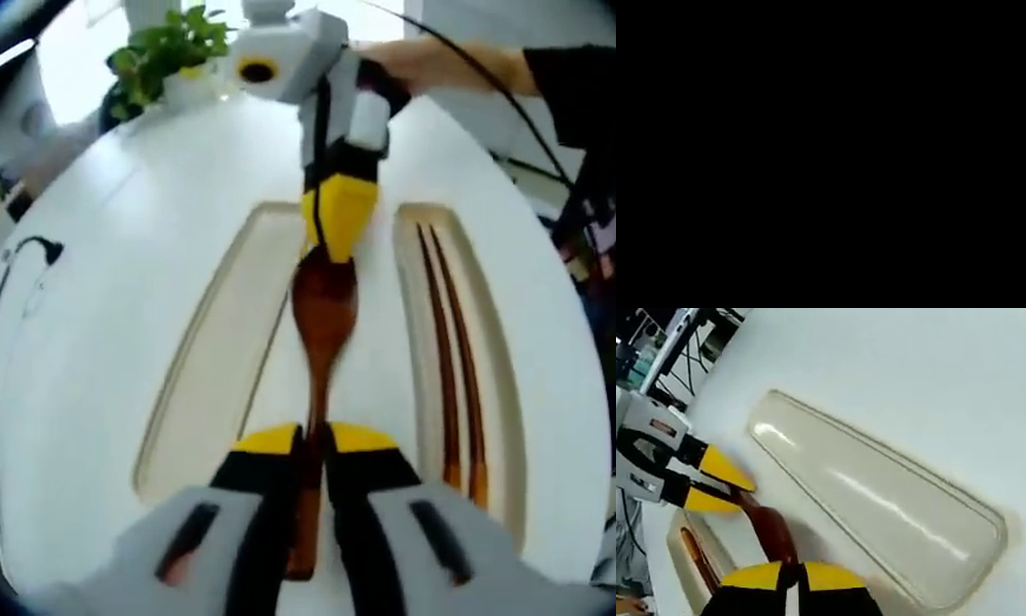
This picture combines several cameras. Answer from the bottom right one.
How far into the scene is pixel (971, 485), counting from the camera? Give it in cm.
Approx. 10.1 centimetres.

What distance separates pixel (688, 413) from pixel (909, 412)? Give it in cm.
Approx. 45.9 centimetres.

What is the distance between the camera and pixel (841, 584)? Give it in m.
Approx. 0.085 metres.

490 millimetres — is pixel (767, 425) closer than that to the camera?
Yes.

